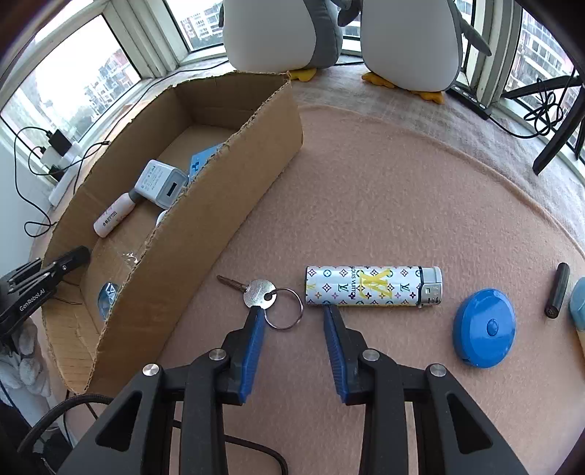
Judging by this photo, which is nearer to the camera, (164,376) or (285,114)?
(164,376)

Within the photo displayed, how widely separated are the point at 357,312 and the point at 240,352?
0.07 meters

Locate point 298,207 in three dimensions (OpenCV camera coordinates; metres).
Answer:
(0.003, -0.033, 0.156)

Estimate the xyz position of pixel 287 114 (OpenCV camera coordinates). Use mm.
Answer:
(-4, -92, 129)

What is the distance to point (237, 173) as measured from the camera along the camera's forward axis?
0.386 feet

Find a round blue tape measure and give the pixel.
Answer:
[484,327]

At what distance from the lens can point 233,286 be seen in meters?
0.14

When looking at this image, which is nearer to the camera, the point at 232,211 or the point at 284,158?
the point at 232,211

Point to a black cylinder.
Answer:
(557, 288)

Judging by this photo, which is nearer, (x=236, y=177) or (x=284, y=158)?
(x=236, y=177)

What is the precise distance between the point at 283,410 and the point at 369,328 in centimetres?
7.1

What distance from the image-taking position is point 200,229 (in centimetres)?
11.6

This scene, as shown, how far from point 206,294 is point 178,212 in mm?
70

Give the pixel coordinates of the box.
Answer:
(219, 219)

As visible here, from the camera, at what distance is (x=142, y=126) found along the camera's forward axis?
0.17m

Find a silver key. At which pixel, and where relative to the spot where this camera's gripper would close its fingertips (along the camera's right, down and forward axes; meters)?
(257, 292), offset (-0.023, -0.013, 0.009)

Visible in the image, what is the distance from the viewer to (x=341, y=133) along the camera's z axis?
17.8 centimetres

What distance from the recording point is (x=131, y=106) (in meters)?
0.35

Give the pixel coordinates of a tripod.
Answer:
(555, 135)

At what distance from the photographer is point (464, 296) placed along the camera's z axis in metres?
0.11

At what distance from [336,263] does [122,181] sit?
0.23m

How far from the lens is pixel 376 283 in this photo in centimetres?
11.8

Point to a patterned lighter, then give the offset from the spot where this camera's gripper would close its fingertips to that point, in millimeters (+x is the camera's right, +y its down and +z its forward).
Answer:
(372,287), offset (42, -18, -11)
